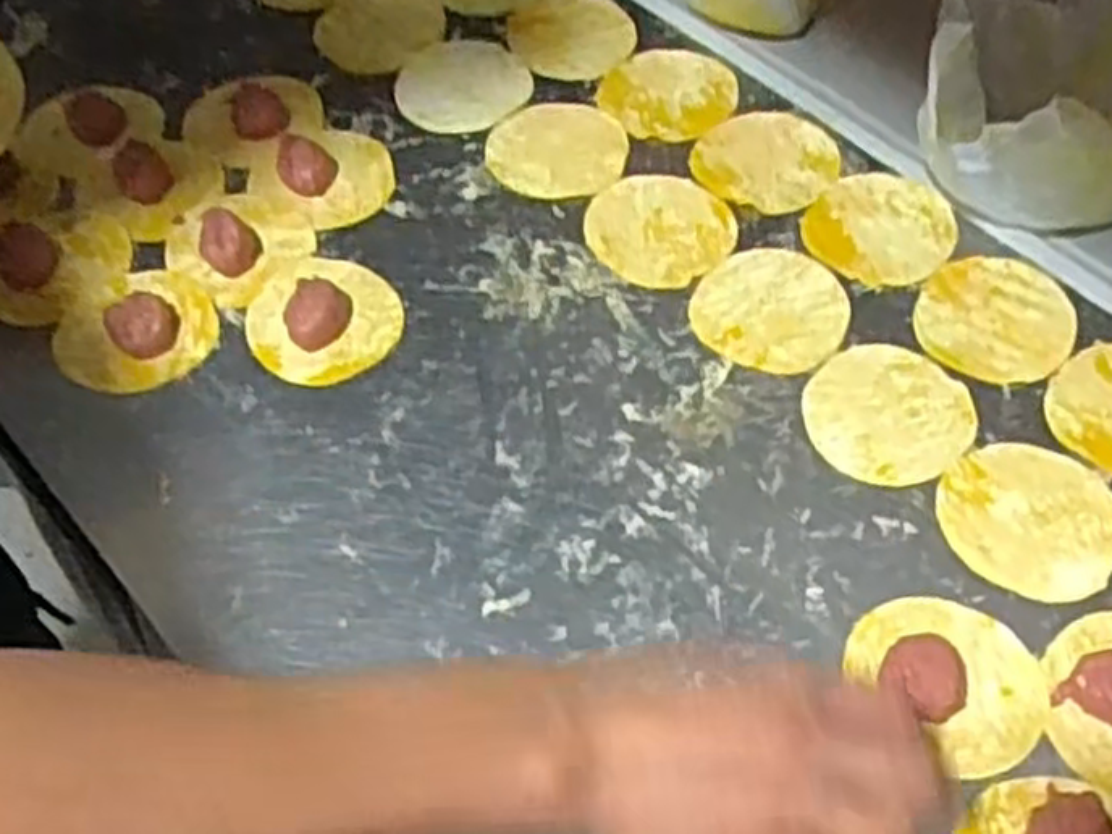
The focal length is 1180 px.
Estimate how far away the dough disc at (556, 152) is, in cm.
71.9
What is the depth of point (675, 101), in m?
0.745
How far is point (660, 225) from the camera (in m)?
0.680
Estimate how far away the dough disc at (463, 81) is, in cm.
75.1
